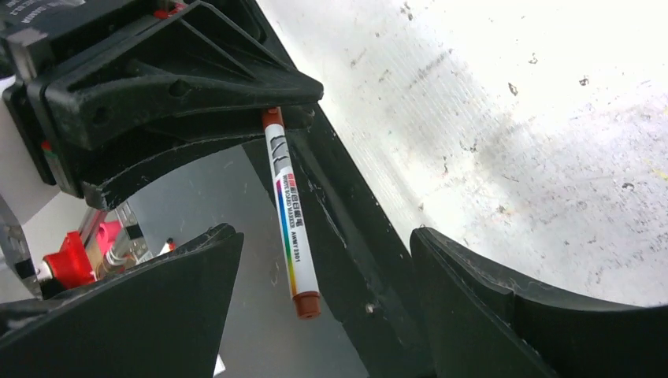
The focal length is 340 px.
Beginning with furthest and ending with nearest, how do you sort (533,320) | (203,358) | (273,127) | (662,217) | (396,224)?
(396,224), (662,217), (273,127), (203,358), (533,320)

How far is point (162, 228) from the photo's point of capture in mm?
632

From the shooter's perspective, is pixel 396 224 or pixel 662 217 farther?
pixel 396 224

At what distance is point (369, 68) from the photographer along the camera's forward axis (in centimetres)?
33.3

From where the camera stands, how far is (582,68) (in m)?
0.23

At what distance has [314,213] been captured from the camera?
0.40m

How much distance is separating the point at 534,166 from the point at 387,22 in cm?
18.1

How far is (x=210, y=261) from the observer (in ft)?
0.36

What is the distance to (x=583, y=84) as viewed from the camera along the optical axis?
237 millimetres

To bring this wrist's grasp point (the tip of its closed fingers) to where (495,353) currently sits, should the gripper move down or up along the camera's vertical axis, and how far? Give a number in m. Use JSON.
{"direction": "down", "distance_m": 0.018}

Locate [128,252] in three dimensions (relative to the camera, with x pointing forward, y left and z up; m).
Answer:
(0.718, 0.429, -0.135)

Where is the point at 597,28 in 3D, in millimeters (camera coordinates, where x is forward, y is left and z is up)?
(228, -179, 108)

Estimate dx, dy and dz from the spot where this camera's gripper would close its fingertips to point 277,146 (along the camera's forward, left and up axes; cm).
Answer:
(2.0, 2.4, 3.9)

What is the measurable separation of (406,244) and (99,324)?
0.30 metres

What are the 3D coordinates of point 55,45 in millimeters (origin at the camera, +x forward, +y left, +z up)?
(120, 98, 51)

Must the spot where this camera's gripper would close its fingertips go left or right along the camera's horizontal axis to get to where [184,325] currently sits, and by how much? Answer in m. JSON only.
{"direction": "left", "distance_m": 0.036}

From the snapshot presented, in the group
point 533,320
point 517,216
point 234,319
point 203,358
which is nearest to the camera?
point 533,320

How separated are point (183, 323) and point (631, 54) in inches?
11.61

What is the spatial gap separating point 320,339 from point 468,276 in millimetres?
383

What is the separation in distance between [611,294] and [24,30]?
35.8 centimetres

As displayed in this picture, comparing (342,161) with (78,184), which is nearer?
(78,184)

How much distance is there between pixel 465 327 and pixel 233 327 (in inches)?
20.75

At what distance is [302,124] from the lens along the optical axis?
20.8 centimetres

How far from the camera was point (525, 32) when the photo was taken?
9.94 inches

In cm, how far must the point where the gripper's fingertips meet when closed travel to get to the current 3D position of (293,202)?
1.8

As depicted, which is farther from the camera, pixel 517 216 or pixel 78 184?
pixel 517 216

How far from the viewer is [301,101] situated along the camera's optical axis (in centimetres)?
18.7
